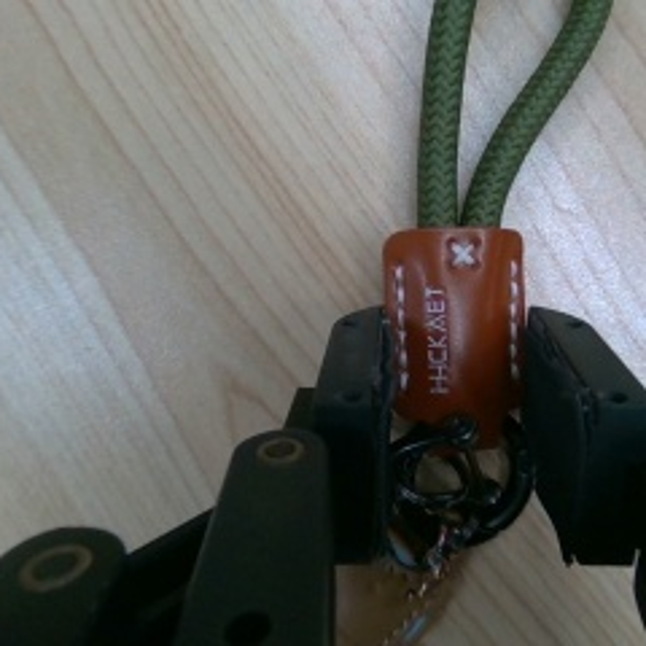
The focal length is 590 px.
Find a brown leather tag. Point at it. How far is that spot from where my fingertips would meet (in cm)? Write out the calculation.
Where the fingertips would meet: pixel (454, 356), depth: about 11.2 cm
Brown leather tag: pixel (453, 267), depth: about 8.4 cm
Forward = object depth - fingertip depth = 8.4 - 11.2 = -2.8 cm
Right of the fingertips: about -0.2 cm
Down from the fingertips: about -1.4 cm
Straight-line distance = sqrt(forward^2 + right^2 + down^2) = sqrt((-2.8)^2 + (-0.2)^2 + (-1.4)^2) = 3.1 cm
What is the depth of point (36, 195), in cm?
11.4
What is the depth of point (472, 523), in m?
0.088
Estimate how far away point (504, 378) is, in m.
0.089
